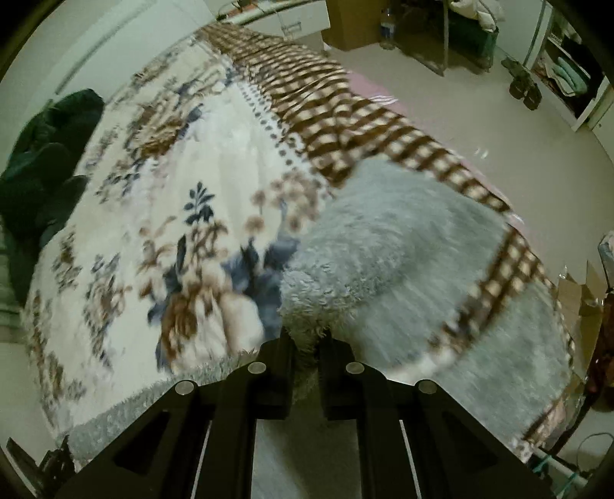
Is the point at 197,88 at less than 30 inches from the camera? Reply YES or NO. YES
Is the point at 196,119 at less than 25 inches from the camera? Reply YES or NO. YES
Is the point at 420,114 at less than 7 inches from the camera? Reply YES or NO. NO
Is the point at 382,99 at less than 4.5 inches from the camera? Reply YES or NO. NO
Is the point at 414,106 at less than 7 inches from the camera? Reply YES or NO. NO
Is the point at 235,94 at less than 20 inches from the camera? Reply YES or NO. YES
